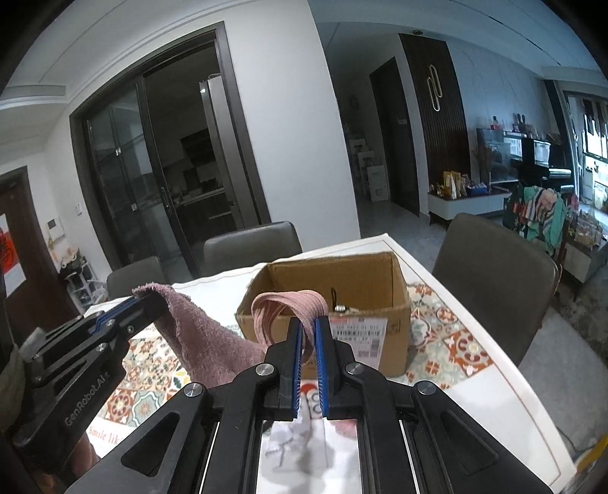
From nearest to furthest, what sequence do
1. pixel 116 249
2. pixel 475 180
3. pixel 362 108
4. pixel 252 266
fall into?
1. pixel 252 266
2. pixel 116 249
3. pixel 475 180
4. pixel 362 108

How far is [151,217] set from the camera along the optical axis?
1.565 m

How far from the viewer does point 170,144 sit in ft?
9.643

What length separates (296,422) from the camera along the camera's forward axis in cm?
28.6

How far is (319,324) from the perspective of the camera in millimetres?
107

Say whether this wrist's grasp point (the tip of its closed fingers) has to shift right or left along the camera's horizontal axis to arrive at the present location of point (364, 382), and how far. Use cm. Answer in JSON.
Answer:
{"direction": "right", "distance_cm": 1.8}

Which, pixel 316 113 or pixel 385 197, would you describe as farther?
pixel 385 197

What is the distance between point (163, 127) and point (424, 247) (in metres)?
4.049

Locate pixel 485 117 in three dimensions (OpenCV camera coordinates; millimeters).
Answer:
(2231, -1819, 1873)

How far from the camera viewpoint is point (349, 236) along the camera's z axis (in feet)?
5.476

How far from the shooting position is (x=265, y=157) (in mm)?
1373

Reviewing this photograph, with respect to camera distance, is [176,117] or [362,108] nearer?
[176,117]

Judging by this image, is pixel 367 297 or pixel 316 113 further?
pixel 316 113

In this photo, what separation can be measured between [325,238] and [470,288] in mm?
1253

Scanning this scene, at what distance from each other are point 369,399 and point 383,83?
355.4 cm

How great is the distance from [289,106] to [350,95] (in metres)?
2.989

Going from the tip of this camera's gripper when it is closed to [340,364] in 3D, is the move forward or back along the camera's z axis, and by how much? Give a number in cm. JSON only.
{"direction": "back", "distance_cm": 4.7}

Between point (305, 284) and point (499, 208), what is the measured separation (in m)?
2.835

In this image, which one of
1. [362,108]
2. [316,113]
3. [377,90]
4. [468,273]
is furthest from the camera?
[362,108]

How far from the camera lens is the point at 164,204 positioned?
150.1 cm

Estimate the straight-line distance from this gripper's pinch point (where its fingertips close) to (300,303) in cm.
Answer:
1.8

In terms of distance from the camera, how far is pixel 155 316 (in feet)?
0.414

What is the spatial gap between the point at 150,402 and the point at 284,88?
162.1cm

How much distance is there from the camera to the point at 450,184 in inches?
78.92

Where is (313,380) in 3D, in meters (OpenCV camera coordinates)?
(0.010, 0.198, 0.355)

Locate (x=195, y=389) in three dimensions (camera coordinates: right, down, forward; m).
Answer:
(-0.037, 0.042, 0.063)

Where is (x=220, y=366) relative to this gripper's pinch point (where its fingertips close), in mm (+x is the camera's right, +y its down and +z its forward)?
(-70, 46, 34)
